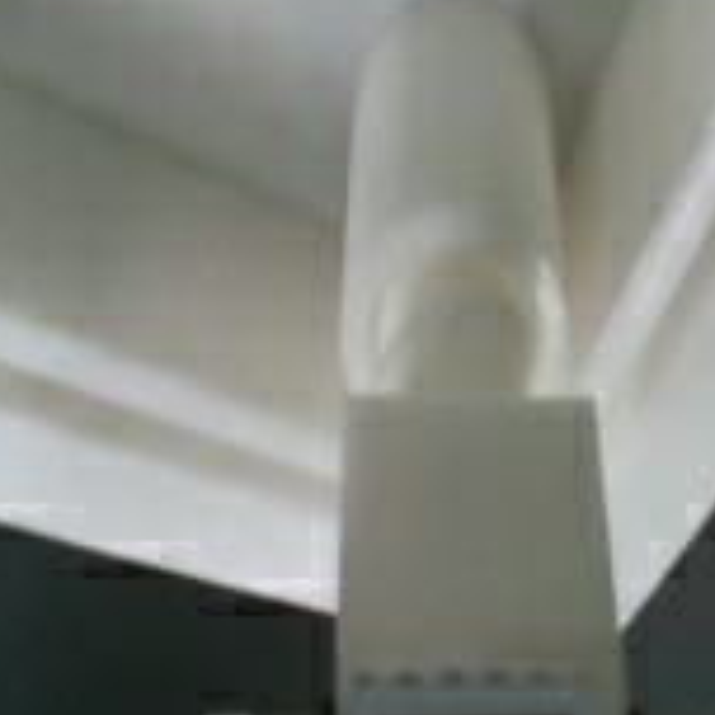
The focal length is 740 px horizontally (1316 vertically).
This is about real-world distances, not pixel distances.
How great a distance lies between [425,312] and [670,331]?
0.119 ft

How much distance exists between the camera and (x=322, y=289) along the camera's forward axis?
133mm

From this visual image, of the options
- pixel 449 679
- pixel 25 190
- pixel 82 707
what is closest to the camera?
pixel 449 679

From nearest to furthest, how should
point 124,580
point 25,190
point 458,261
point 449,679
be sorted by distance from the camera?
point 449,679 < point 458,261 < point 25,190 < point 124,580

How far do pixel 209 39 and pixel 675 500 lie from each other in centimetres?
8.9

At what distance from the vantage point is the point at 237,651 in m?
0.220

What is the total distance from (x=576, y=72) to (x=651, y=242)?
0.092 ft

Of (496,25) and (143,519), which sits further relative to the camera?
(143,519)

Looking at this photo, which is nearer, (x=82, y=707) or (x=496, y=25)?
(x=496, y=25)

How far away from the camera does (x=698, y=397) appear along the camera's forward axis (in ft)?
0.364

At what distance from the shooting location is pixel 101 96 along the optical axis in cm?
12.9

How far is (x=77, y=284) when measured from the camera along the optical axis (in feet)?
0.395

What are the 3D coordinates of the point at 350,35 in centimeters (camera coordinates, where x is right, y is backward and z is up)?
(-0.1, -12.0, 2.9)

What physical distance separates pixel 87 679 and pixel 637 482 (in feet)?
0.575

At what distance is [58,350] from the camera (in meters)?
0.118

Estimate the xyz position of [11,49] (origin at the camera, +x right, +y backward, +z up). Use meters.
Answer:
(-0.055, -0.126, 0.028)

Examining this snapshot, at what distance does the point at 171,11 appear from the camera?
12.1 cm

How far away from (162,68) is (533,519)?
0.259 feet

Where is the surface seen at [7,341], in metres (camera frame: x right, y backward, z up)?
(-0.052, -0.118, 0.001)

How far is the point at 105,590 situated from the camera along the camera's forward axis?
208mm

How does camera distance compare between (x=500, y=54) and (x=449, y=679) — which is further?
(x=500, y=54)

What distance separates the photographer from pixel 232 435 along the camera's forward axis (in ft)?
0.408

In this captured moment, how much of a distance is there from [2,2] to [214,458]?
52mm
